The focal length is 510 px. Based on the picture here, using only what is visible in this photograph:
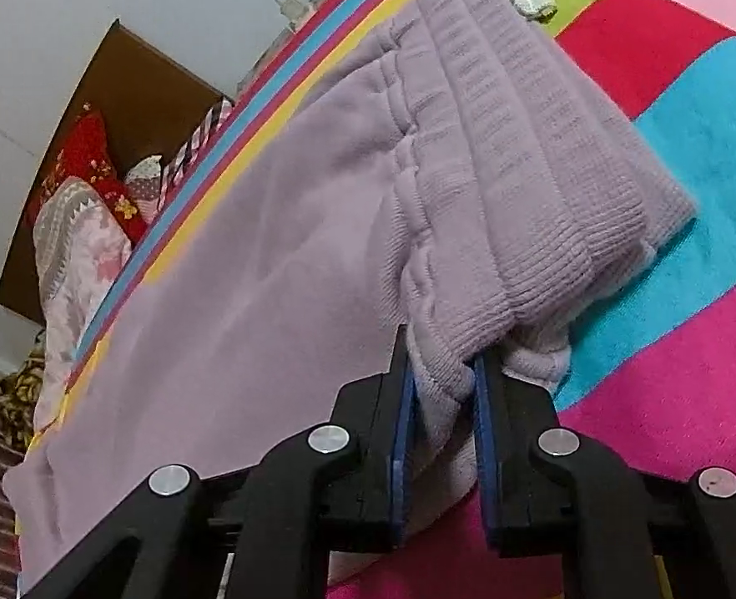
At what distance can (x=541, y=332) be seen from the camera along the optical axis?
113 millimetres

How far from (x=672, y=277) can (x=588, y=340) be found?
0.027 meters

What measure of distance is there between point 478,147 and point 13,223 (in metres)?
2.328

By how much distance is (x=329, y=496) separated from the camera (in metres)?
0.075

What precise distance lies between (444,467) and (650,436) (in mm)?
48

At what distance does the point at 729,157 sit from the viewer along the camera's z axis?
107mm

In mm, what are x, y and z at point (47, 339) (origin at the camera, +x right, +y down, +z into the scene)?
(-1198, 195, 1658)

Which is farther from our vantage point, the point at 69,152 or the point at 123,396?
the point at 69,152

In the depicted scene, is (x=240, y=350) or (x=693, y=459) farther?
(x=240, y=350)

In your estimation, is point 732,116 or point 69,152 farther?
point 69,152

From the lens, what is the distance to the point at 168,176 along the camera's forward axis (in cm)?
162.9

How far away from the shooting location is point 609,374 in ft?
0.379

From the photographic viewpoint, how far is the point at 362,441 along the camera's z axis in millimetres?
85

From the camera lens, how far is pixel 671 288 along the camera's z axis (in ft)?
0.362

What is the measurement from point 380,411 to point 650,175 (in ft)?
0.286

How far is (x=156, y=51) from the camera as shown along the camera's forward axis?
57.66 inches

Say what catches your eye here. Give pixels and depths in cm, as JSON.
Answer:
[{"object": "ribbed waistband", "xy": [530, 164], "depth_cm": 12.1}]

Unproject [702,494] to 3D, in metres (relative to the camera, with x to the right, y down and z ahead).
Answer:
(0.049, 0.033, 0.064)
